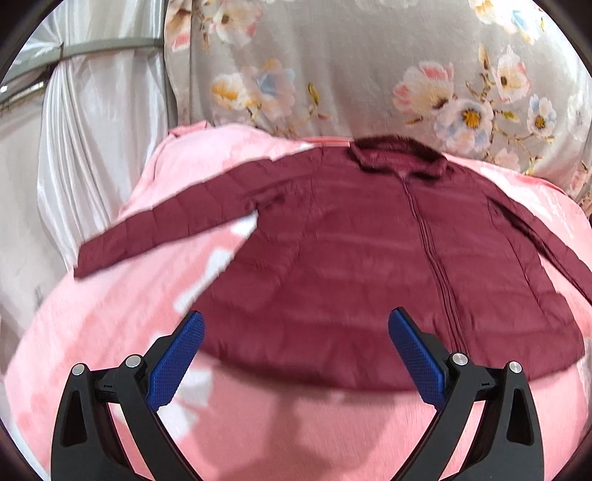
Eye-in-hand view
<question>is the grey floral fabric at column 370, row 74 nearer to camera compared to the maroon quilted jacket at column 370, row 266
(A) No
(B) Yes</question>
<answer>(A) No</answer>
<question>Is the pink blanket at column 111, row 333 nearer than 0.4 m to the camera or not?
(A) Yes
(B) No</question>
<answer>(A) Yes</answer>
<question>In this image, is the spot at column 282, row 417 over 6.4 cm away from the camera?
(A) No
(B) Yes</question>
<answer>(B) Yes</answer>
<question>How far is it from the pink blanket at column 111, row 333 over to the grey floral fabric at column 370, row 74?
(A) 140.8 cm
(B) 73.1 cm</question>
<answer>(B) 73.1 cm</answer>
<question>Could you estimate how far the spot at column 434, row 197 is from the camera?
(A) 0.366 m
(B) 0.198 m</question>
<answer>(A) 0.366 m</answer>
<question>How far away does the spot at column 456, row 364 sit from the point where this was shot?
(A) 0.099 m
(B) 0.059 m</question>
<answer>(B) 0.059 m</answer>
